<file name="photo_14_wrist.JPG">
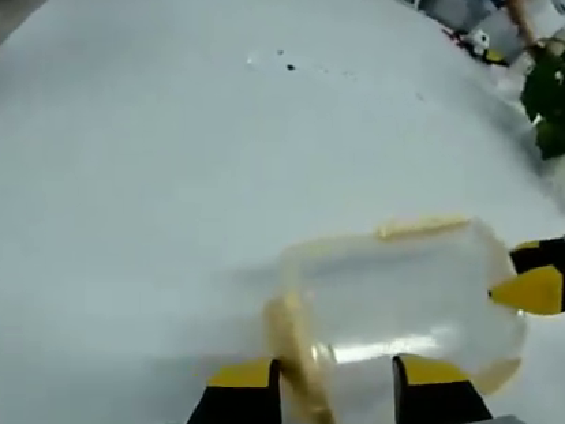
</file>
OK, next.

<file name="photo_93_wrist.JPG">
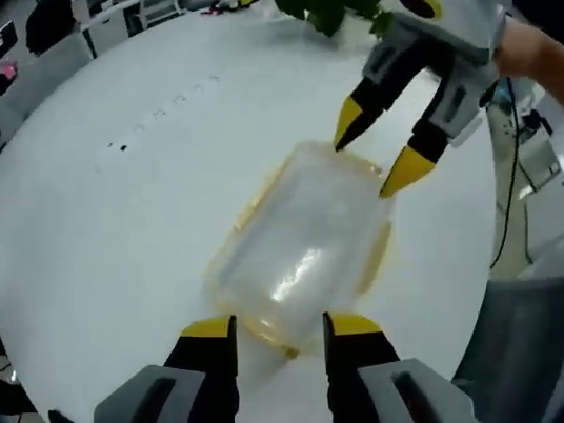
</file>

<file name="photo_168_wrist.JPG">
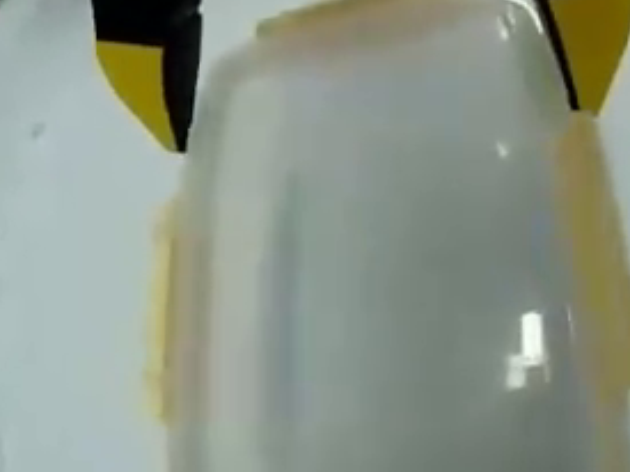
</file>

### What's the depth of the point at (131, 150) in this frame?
10.4 in

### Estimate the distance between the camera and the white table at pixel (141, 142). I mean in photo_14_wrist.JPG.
8.6 in

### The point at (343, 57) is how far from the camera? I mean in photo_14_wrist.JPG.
14.3 in

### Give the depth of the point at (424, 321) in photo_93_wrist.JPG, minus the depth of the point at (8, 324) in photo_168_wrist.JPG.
-2.6 in

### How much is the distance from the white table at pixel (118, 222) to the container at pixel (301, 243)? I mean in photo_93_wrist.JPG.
8.7 in

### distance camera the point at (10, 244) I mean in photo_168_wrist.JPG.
11.8 in

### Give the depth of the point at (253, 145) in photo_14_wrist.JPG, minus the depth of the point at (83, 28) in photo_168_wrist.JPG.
-5.0 in

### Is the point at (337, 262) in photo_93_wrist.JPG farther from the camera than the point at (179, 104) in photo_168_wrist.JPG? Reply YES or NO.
YES

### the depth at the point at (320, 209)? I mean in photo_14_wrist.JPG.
9.1 in

